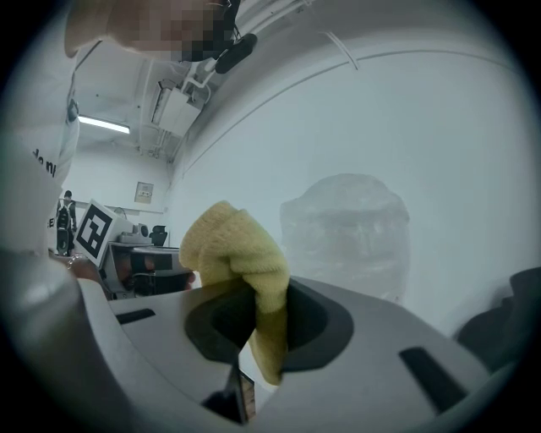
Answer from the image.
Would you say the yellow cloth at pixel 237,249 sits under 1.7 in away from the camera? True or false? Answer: false
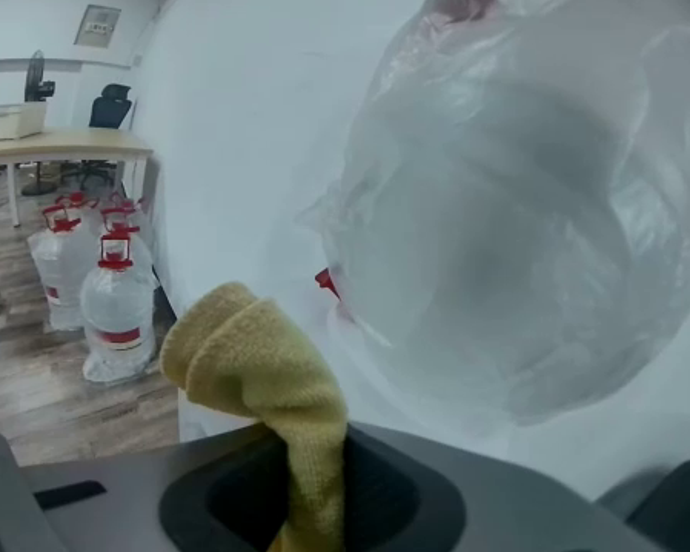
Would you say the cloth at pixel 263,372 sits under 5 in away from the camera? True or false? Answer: true
